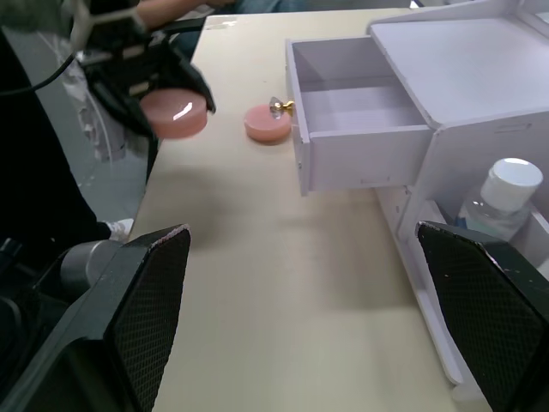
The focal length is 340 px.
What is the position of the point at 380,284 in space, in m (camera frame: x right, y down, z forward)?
(0.087, 0.067, 0.280)

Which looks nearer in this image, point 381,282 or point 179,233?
point 179,233

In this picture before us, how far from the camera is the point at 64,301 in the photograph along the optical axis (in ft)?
1.318

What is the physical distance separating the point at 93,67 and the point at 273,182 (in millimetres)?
198

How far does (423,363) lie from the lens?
23.8 centimetres

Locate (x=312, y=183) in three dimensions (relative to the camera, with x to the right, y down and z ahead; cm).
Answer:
(2.7, -1.6, 25.2)

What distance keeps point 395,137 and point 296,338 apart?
0.162 meters

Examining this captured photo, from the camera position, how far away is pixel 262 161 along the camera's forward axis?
39.0 cm

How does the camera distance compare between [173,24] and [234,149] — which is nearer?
[234,149]

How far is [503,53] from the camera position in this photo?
0.279m

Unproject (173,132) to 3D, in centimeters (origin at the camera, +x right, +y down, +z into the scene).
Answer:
(-9.0, -6.3, 29.4)

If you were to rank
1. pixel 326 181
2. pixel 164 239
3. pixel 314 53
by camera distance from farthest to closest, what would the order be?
1. pixel 314 53
2. pixel 326 181
3. pixel 164 239

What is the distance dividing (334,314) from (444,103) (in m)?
0.176

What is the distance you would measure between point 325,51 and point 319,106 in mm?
60

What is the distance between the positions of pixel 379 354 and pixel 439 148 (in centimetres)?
15.2

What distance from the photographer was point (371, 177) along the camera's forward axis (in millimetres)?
249

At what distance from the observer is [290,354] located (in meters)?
0.245

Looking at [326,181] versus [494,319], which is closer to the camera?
[494,319]

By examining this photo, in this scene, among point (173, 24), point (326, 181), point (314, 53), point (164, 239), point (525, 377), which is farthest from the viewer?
point (173, 24)

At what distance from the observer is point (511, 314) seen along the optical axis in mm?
64

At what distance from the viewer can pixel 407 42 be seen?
0.297 metres

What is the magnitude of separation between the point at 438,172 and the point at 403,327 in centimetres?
11.9

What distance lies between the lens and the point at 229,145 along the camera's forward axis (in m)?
0.413
